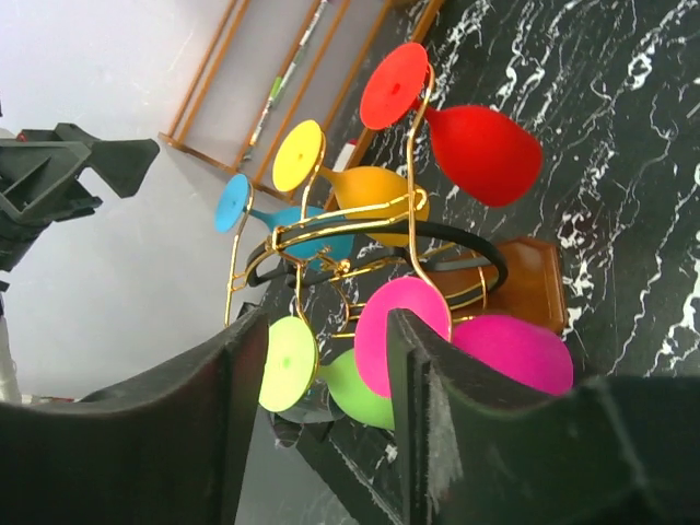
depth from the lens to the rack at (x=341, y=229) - 33.3 cm
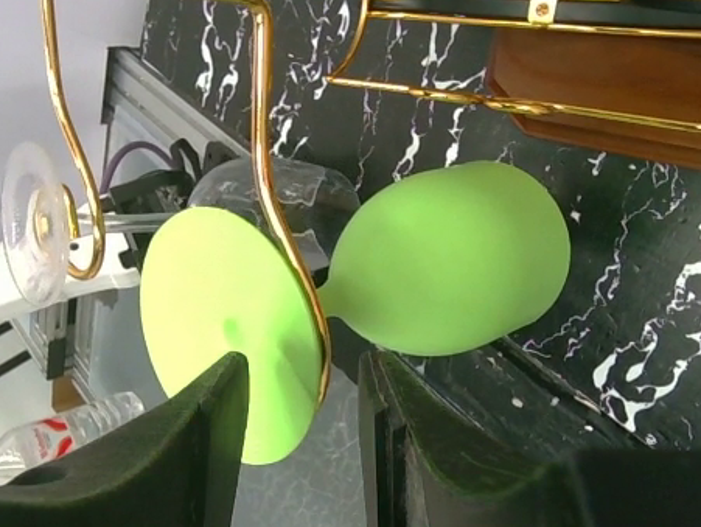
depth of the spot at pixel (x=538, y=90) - 36.5 cm
